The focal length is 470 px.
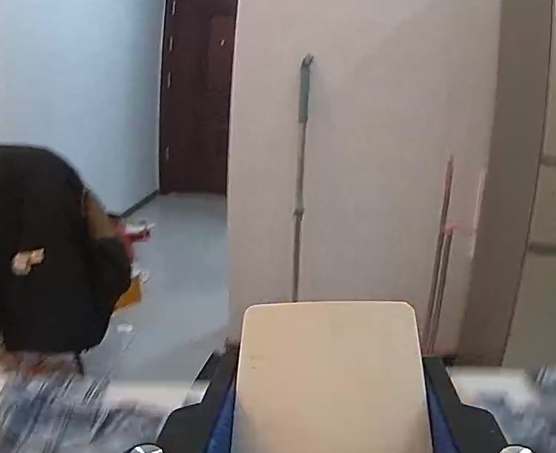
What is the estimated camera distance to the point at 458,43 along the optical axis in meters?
1.476

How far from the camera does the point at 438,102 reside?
1.541 m

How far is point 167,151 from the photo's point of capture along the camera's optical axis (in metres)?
4.384

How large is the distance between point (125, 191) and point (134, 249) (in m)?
0.823

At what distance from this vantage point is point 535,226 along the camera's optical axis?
114.8cm

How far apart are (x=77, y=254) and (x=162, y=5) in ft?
11.249

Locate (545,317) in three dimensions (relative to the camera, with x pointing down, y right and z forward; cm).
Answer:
(26.8, 79.5, 120.9)

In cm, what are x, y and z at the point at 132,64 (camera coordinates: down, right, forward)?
(-132.8, -121.9, 353.4)

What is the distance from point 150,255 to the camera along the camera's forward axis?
2.980 metres

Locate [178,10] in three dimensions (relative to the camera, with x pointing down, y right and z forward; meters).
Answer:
(-2.032, -0.985, 4.015)

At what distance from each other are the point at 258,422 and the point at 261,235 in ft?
5.348

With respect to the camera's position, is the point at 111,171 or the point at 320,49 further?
the point at 111,171

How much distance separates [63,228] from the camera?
1.325m

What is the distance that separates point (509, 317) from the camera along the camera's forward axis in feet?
4.119

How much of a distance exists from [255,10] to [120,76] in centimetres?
221.2

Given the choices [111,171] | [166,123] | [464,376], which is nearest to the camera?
[464,376]

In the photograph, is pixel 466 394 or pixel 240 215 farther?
pixel 240 215

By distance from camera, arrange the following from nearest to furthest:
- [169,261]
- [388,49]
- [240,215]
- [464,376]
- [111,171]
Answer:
[464,376]
[388,49]
[240,215]
[169,261]
[111,171]

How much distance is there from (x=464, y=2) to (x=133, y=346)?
192.1 centimetres

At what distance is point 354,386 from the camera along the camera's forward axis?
10.1 cm

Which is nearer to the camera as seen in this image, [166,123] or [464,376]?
[464,376]

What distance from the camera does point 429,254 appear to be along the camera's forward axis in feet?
5.518

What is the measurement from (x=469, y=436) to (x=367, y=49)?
5.294 ft
